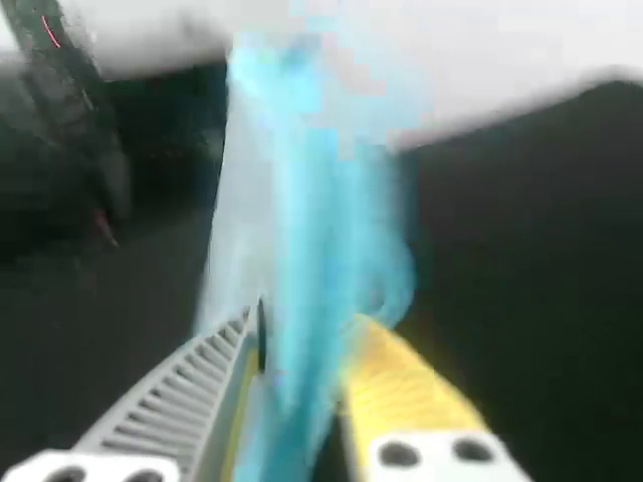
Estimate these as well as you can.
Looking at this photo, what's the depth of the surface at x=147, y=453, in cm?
8cm
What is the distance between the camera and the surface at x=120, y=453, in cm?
8cm
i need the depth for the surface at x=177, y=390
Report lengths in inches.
4in
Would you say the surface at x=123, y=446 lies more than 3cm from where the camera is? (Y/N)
Y
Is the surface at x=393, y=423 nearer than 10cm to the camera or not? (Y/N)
Y
